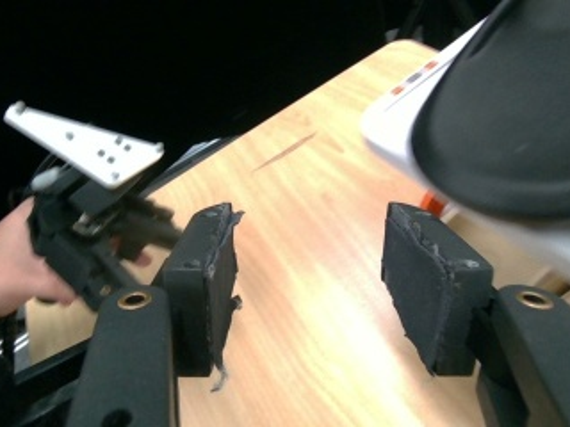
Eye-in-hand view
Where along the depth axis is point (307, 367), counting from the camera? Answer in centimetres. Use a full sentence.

In this image, the depth of point (307, 367) is roughly 31.0cm.

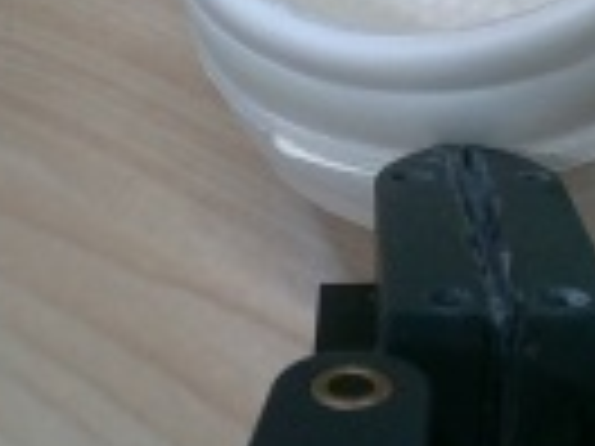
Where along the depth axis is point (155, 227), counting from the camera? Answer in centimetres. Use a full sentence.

In this image, the depth of point (155, 227) is roughly 17.6cm.

